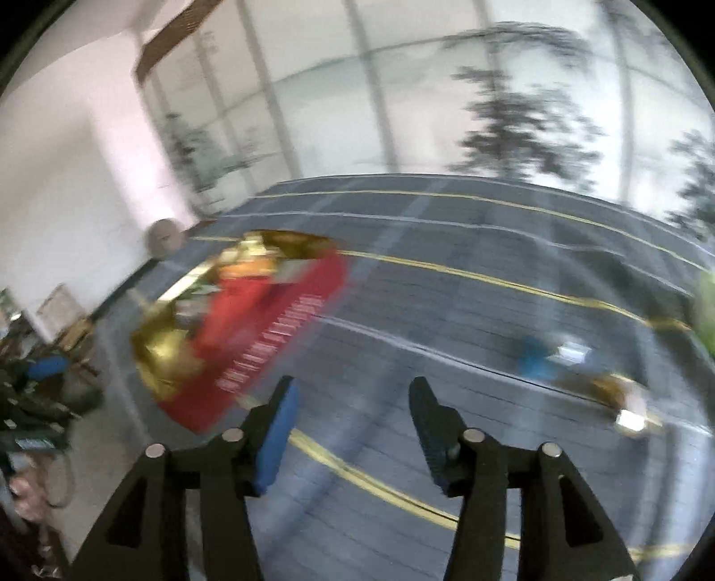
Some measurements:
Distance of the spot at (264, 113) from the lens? Around 1067 mm.
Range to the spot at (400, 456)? Depth: 157 mm.
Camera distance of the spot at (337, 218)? Somewhere near 456 mm.
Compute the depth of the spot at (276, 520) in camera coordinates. Around 135 mm.
